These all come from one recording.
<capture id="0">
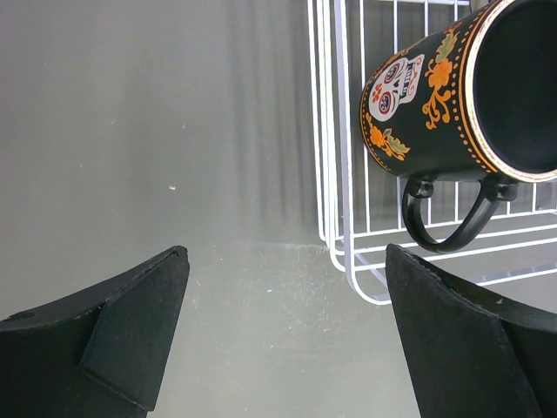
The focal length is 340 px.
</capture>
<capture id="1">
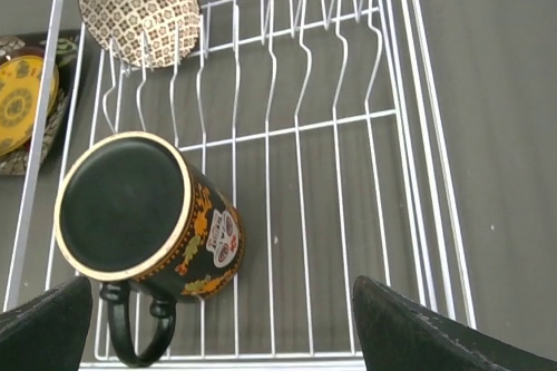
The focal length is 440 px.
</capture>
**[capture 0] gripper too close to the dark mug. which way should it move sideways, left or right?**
left

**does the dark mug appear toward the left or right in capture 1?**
left

